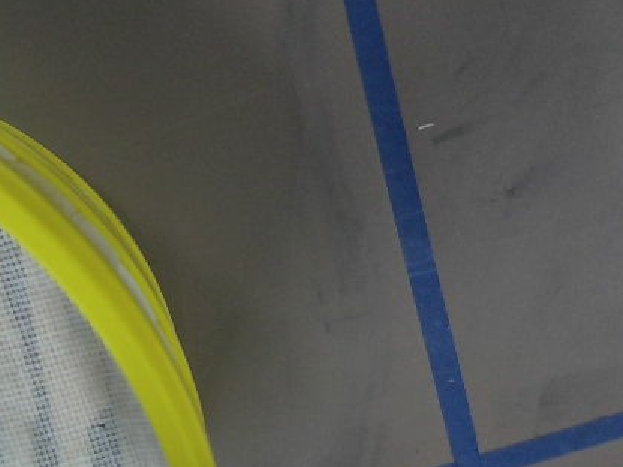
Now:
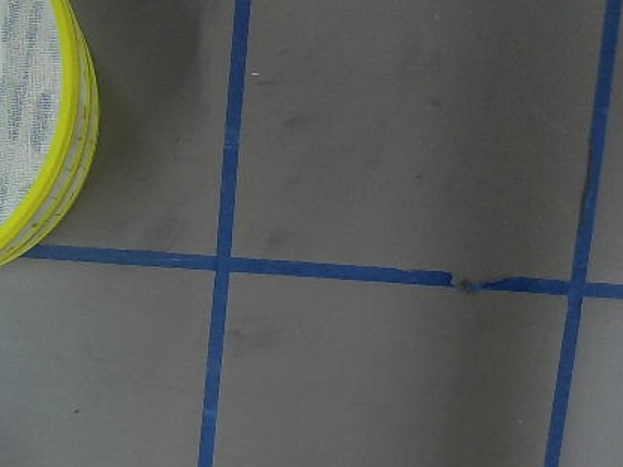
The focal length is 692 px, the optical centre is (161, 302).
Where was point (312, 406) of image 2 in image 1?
out of view
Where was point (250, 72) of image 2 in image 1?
[416, 126]
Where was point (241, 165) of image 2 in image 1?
[451, 295]
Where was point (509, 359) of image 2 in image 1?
out of view
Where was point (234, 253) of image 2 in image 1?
[484, 445]
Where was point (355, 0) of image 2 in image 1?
out of view
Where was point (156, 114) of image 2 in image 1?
[268, 264]
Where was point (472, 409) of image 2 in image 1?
out of view
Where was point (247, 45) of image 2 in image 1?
[394, 79]
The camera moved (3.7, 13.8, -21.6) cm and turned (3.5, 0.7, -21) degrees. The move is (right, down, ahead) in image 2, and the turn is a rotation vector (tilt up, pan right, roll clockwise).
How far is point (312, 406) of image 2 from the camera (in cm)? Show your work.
In image 1: out of view, so can't triangulate
Estimated depth: about 47.6 cm
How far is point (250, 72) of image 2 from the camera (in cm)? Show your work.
In image 1: (416, 126)
Lens distortion: small
Corrected for the turn = (416, 126) rotated by (-3.5, -0.7, 21) degrees = (442, 270)
Disparity in y = 270 - 72 = 198 px
Pixels from centre = 270 - 302 = -32 px
Depth = (focal length * move down - pixels from centre * move ahead) / disparity = (692 * 13.8 - (-32) * (-21.6)) / 198 = (9549.6 - 691.2) / 198 = 8858.4 / 198 = 44.7 cm
